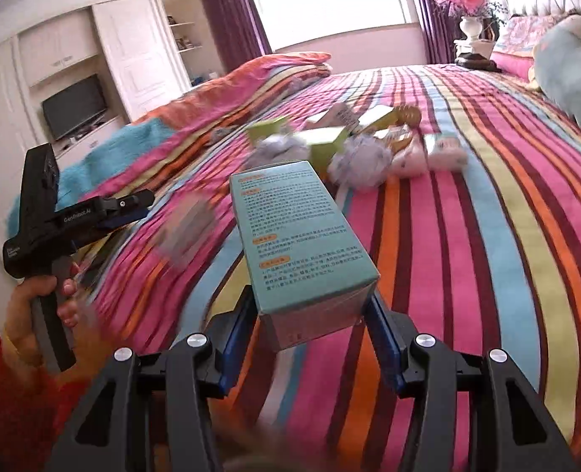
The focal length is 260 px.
more distant of point (218, 38) / point (489, 71): point (218, 38)
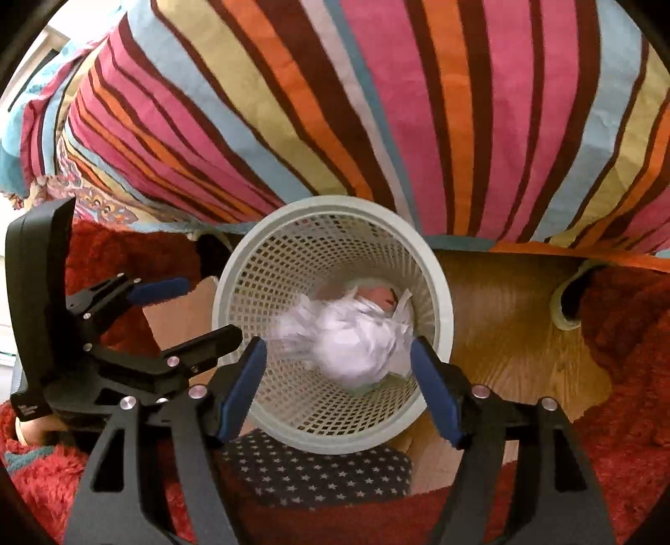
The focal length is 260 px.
more distant of point (234, 224) / point (514, 406): point (234, 224)
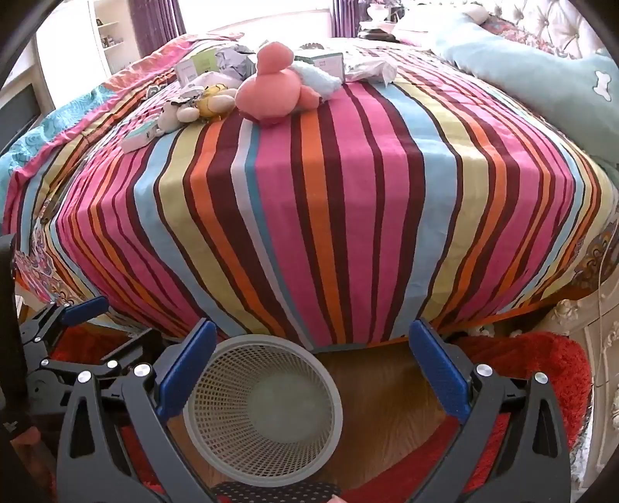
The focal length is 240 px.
more distant of point (324, 130) / point (194, 246): point (194, 246)
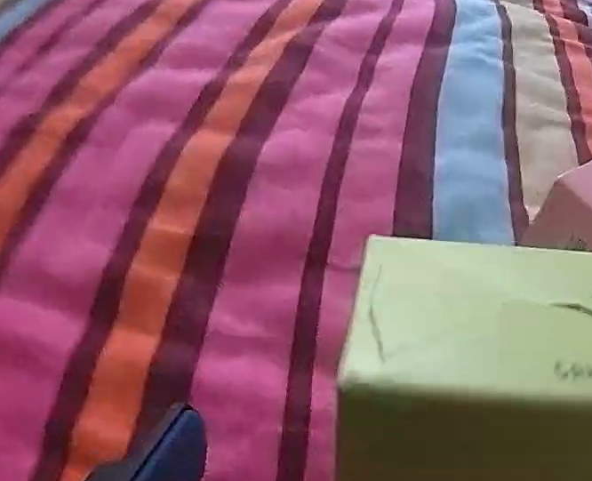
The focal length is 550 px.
more distant of point (318, 308) / point (492, 357): point (318, 308)
